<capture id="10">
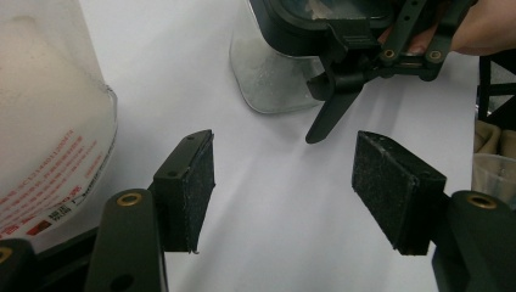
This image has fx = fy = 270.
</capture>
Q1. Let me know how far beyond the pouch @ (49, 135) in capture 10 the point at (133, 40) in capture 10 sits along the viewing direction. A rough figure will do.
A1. Approximately 115mm.

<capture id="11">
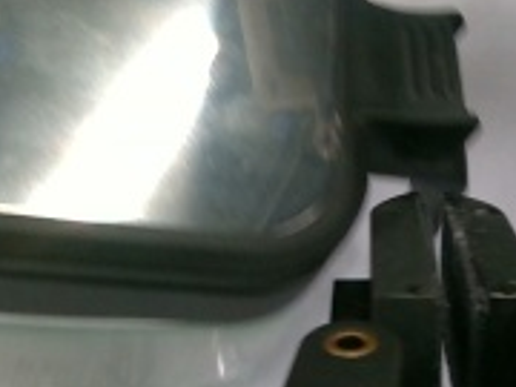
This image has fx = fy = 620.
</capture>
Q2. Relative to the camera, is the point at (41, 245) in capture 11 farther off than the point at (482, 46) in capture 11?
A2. No.

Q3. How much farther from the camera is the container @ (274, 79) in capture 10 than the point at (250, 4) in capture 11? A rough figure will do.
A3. 101mm.

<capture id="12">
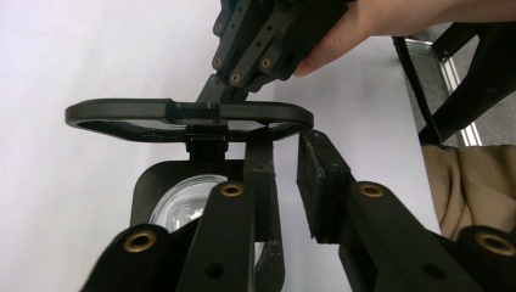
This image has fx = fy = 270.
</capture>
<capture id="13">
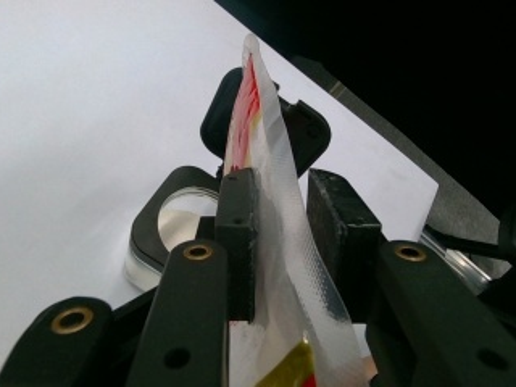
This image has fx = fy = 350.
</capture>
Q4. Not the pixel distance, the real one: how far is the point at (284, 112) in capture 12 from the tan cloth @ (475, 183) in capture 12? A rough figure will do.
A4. Approximately 299mm.

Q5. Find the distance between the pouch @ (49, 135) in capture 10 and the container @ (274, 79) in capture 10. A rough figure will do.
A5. Approximately 145mm.

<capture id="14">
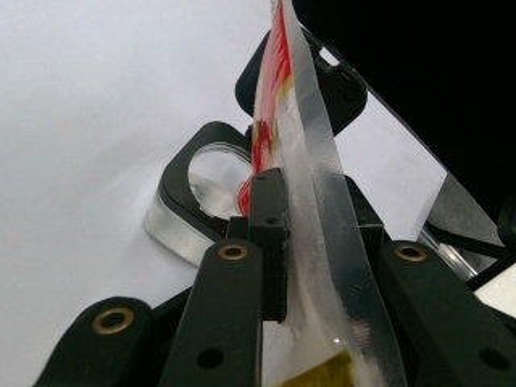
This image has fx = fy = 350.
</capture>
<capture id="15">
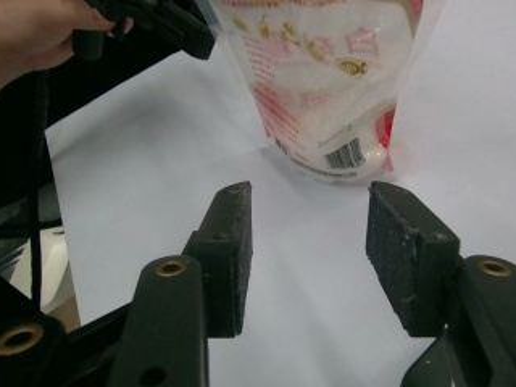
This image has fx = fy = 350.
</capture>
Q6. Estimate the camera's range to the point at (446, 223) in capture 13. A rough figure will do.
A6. Approximately 1443mm.

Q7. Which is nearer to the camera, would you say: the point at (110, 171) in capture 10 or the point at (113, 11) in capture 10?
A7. The point at (110, 171) in capture 10.

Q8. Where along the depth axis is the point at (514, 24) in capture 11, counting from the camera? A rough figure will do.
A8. Approximately 234mm.

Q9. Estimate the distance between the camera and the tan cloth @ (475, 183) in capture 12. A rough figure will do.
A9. Approximately 282mm.

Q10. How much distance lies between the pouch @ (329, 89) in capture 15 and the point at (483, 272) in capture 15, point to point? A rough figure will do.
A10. Approximately 134mm.

